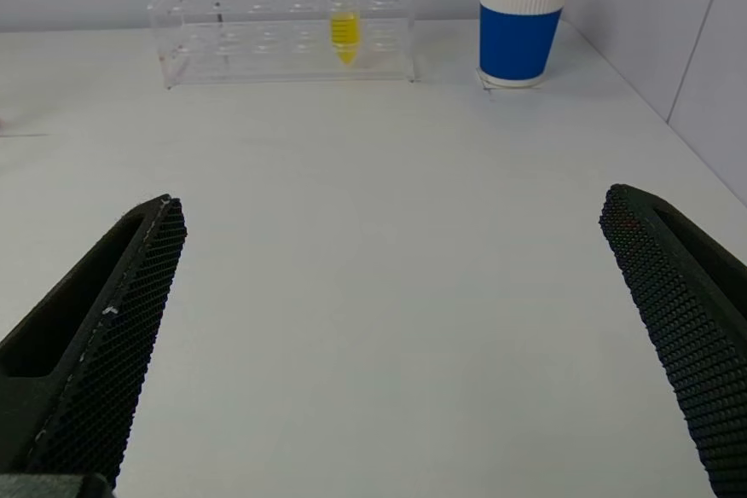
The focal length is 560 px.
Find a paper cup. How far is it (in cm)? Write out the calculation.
Position in the image: (518, 8)
Opposite edges: (480, 25), (557, 25)
Apparent span = 557 - 480 = 77 px
Real span ~ 6.3 cm
Distance from the camera = focal length * real span / apparent span = 560 * 6.3 / 77 = 45.8 cm
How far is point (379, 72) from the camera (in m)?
0.528
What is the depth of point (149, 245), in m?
0.103
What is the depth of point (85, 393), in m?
0.076
